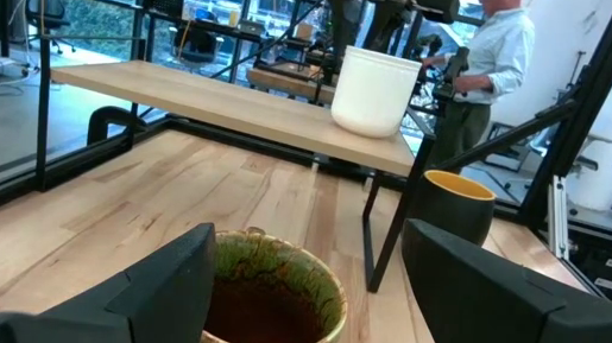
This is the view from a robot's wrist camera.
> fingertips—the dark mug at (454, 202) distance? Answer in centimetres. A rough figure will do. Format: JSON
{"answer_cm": 40}
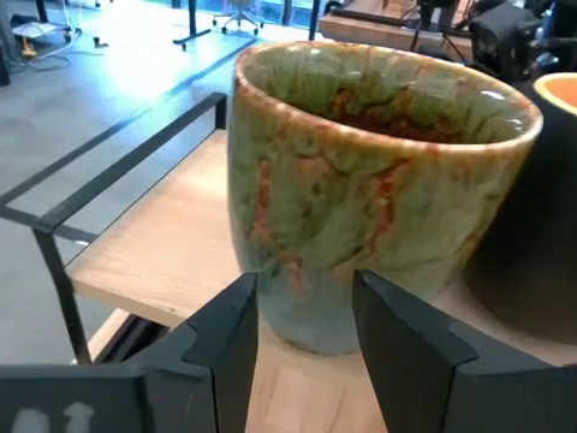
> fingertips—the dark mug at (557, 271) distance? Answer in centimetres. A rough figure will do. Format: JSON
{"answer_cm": 11}
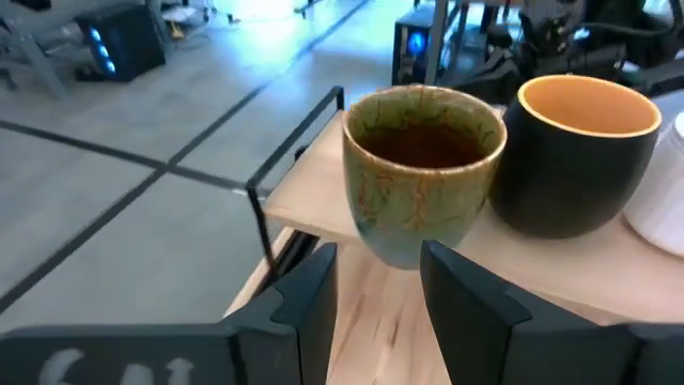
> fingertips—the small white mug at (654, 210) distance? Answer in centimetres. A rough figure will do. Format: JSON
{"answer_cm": 27}
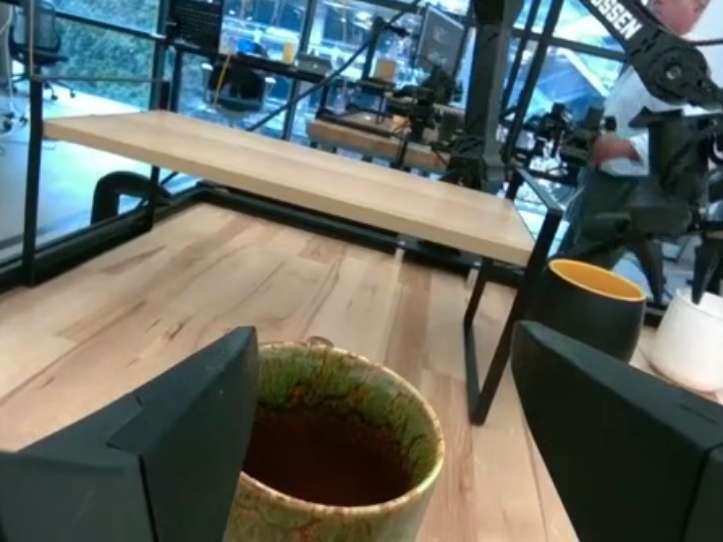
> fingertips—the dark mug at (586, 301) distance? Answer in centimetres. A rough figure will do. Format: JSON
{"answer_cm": 40}
